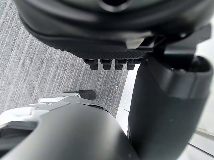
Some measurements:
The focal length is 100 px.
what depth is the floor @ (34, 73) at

51.8 centimetres

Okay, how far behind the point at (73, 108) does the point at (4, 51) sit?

38.5 centimetres

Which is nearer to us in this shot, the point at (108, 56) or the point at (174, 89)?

The point at (174, 89)

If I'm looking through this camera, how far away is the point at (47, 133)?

6.9 centimetres

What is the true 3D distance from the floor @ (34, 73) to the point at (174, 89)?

64.5 centimetres

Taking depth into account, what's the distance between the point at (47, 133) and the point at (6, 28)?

72.2 centimetres

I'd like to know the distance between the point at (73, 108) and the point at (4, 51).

65.8 centimetres

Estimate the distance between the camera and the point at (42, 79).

52.7 centimetres

